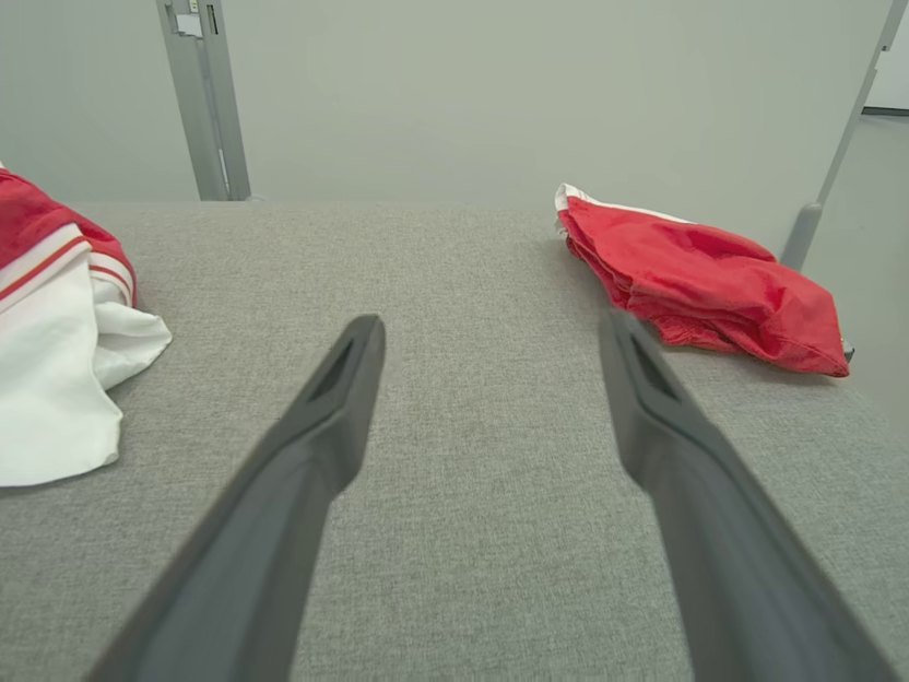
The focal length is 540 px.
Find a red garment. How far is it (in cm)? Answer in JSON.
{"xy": [697, 279], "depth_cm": 31.8}
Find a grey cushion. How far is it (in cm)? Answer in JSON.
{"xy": [494, 574], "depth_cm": 20.8}
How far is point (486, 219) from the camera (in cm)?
48.4
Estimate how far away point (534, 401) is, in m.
0.282
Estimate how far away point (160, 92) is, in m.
0.715
